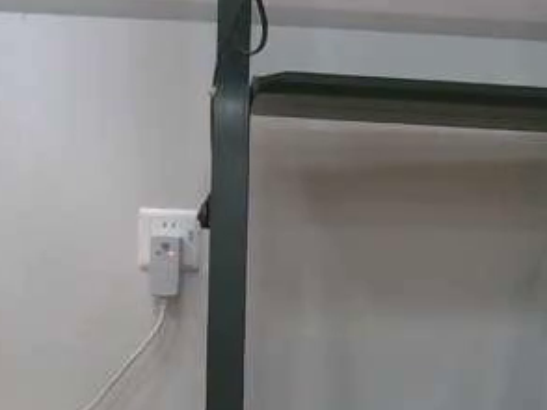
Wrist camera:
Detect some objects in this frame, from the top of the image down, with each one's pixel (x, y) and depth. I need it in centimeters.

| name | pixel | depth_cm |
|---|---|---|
| white wall socket | [151, 222] | 104.4 |
| white power adapter | [166, 254] | 102.3 |

